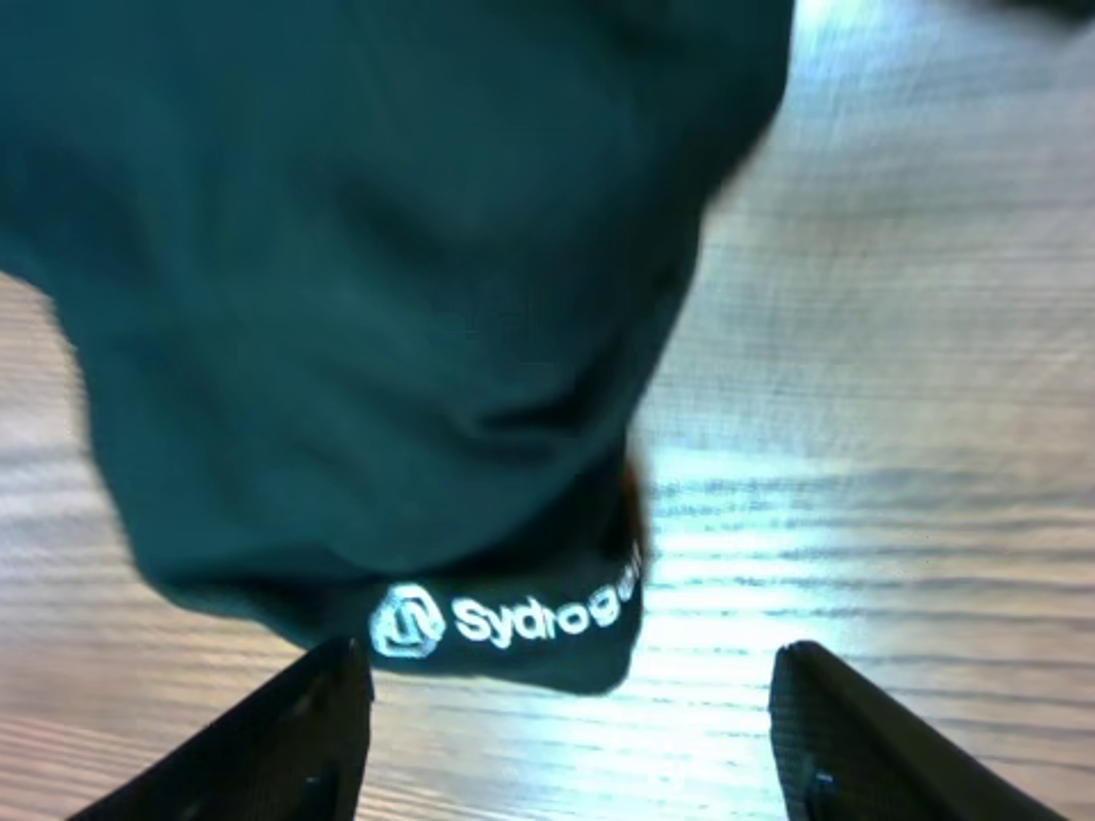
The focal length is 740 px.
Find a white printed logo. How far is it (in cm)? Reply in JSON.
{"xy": [404, 623], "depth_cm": 17.3}
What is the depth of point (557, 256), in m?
0.152
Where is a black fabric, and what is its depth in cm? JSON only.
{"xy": [343, 204], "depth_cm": 15.9}
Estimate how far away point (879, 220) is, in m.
0.147
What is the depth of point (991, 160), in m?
0.140
